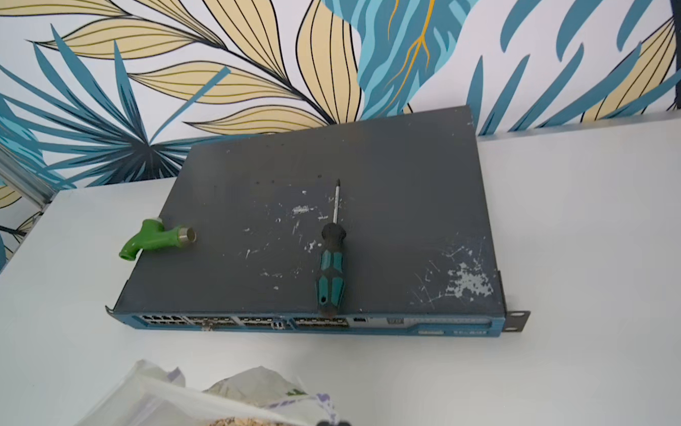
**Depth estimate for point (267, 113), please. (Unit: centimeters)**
approximately 54.4cm

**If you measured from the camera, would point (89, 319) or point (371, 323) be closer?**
point (371, 323)

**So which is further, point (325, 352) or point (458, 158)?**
point (458, 158)

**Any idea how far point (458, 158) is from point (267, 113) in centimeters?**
approximately 29.4cm

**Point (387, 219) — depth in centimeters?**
approximately 39.4cm

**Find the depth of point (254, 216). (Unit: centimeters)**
approximately 45.0cm

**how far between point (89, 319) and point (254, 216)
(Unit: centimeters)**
approximately 27.9cm

